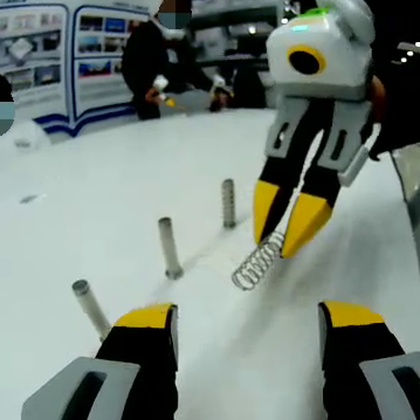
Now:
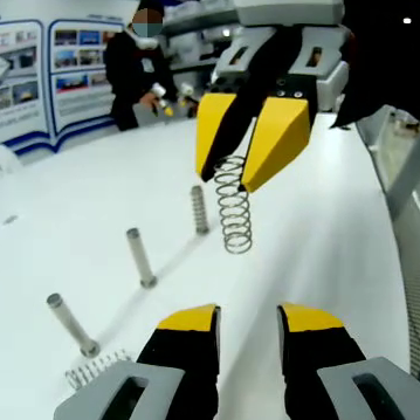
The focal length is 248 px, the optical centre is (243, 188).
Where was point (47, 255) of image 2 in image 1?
[66, 238]
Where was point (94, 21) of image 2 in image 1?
[120, 9]
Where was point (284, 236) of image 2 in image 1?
hidden
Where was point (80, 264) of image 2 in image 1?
[101, 250]
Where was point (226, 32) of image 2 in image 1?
[252, 29]
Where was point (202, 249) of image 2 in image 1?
[229, 244]
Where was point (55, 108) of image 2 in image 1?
[76, 92]
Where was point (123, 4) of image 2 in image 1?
out of view
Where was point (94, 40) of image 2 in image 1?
[119, 28]
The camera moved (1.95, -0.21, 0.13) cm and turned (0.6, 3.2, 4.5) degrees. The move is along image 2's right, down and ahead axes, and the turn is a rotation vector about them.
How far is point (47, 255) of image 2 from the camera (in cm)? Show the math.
In image 1: (66, 238)
Lens distortion: too large to triangulate
Depth ≈ 23.4 cm
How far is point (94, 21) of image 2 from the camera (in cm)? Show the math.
In image 1: (120, 9)
Lens distortion: too large to triangulate
Depth ≈ 173.5 cm
